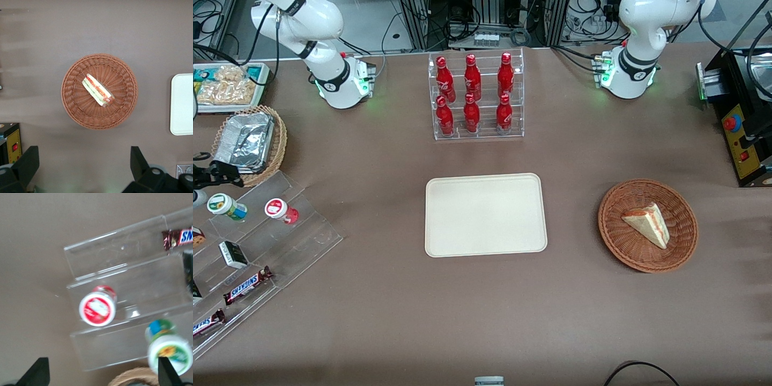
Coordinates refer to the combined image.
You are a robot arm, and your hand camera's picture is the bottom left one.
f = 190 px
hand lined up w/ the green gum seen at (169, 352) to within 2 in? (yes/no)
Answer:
No
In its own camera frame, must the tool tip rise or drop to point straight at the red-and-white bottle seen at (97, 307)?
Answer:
Up
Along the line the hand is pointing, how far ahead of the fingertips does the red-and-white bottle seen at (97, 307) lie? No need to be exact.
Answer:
6 in
